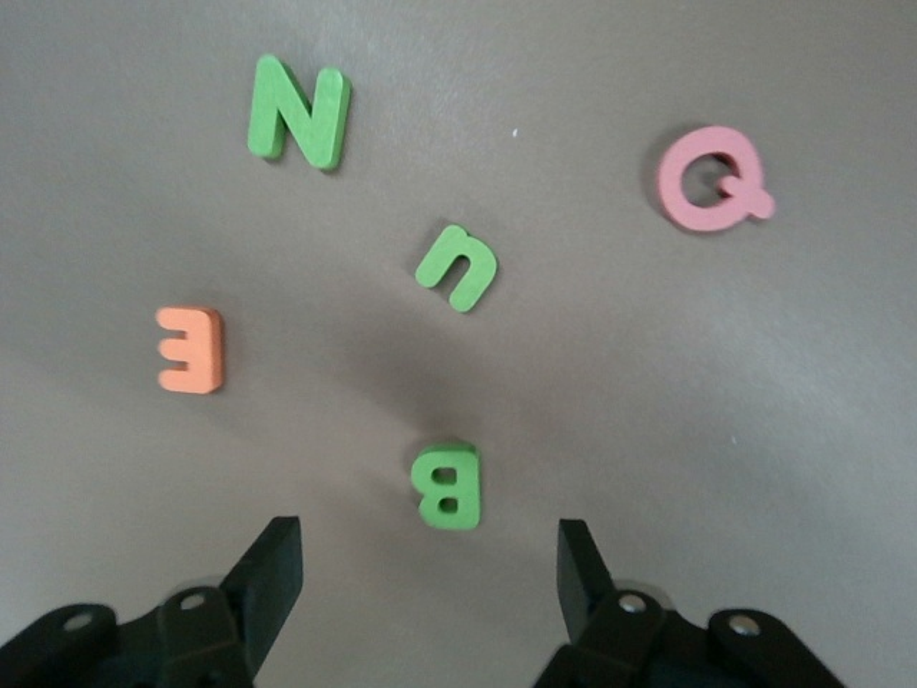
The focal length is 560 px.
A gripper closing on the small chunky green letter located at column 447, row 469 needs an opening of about 24 mm.
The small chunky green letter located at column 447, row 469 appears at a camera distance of 213 mm.
